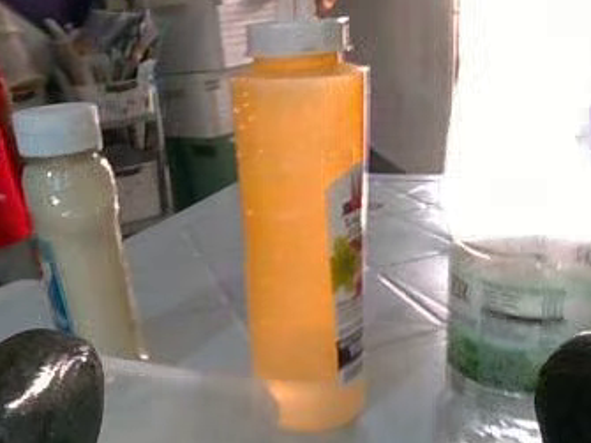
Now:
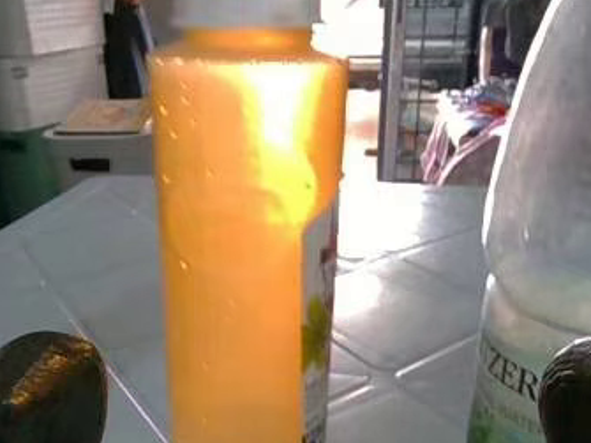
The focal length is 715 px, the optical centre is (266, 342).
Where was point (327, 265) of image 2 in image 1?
[350, 216]
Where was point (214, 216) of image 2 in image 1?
[269, 181]
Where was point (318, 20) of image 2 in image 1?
[339, 48]
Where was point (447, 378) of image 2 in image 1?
hidden
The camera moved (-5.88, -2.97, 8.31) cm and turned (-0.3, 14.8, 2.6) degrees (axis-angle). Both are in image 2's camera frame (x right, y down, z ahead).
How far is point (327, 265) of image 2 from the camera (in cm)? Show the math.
Same point in image 1: (350, 216)
Lens distortion: small
Corrected for the turn = (350, 216) rotated by (0.3, -14.8, -2.6) degrees = (158, 212)
Disparity in x = 158 - 327 = -169 px
Pixels from centre = 158 - 266 = -108 px
Depth = (focal length * move right - pixels from centre * move ahead) / disparity = (715 * (-5.88) - (-108) * 8.31) / (-169) = (-4204.2 - (-897.48)) / (-169) = -3306.72 / (-169) = 19.6 cm
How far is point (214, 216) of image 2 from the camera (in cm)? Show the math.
Same point in image 1: (269, 181)
Lens distortion: small
Corrected for the turn = (269, 181) rotated by (0.3, -14.8, -2.6) degrees = (72, 176)
Disparity in x = 72 - 214 = -142 px
Pixels from centre = 72 - 266 = -194 px
Depth = (focal length * move right - pixels from centre * move ahead) / disparity = (715 * (-5.88) - (-194) * 8.31) / (-142) = (-4204.2 - (-1612.14)) / (-142) = -2592.06 / (-142) = 18.3 cm
